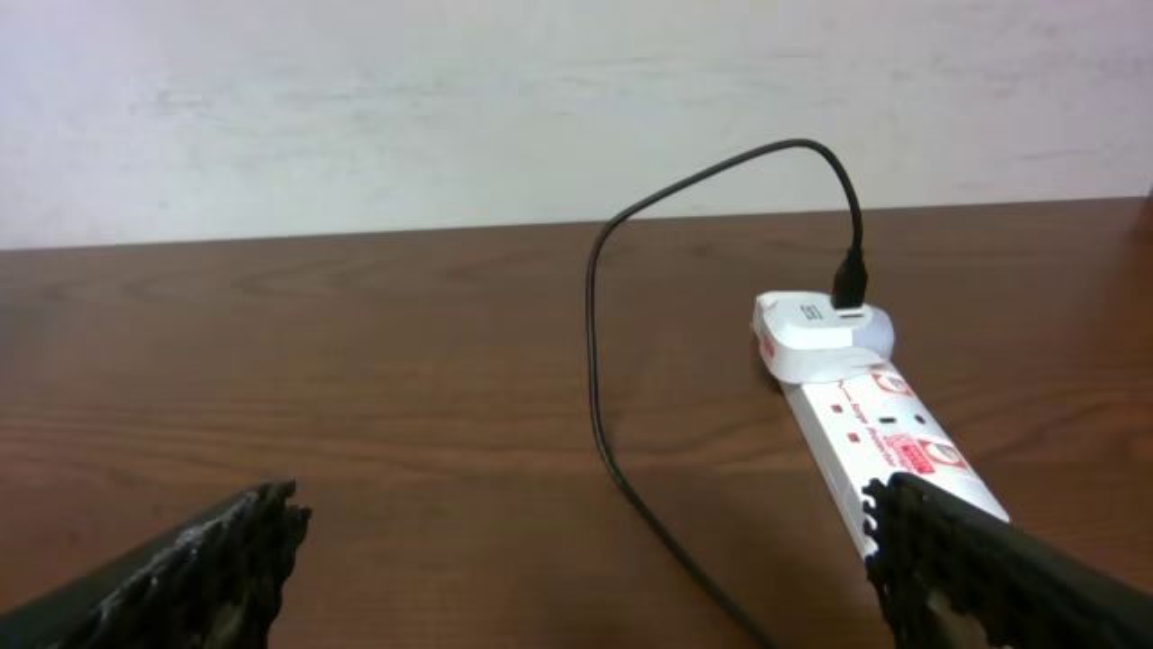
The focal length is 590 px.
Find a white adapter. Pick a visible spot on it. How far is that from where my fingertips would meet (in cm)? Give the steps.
Where the fingertips would meet: pixel (569, 536), depth ≈ 9.5 cm
White adapter: pixel (822, 343), depth ≈ 32.7 cm
Ahead = object depth - fingertip depth = 32.7 - 9.5 = 23.2 cm
Right of the fingertips ≈ 14.1 cm
Down from the fingertips ≈ -2.2 cm
Distance = sqrt(ahead^2 + right^2 + down^2) = sqrt(23.2^2 + 14.1^2 + (-2.2)^2) = 27.2 cm
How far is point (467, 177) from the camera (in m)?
0.596
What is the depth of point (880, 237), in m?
0.552
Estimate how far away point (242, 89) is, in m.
0.551
